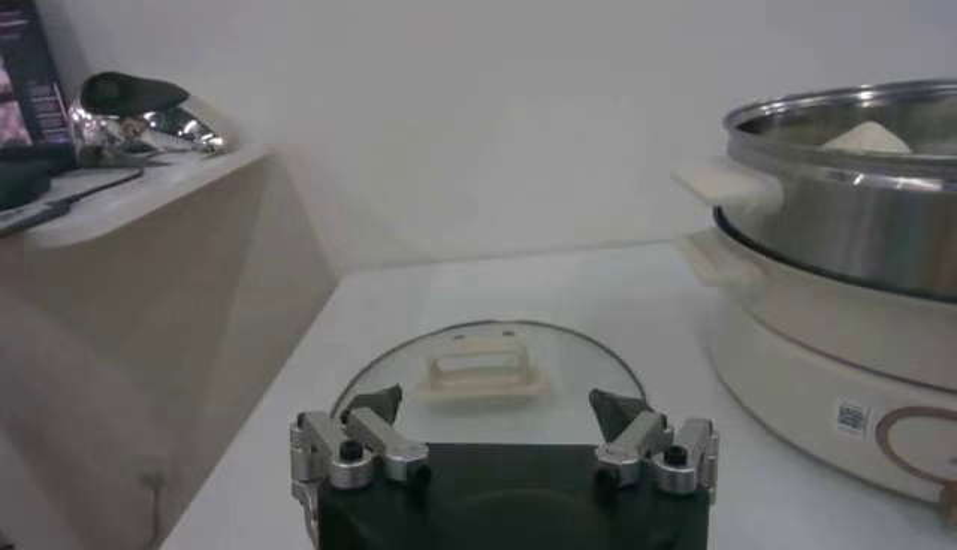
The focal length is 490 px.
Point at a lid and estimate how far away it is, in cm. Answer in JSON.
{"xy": [497, 378], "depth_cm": 41.8}
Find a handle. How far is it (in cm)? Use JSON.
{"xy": [725, 184], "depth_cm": 32.1}
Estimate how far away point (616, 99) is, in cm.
63.1
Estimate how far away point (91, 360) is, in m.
0.880
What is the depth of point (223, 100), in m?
0.669
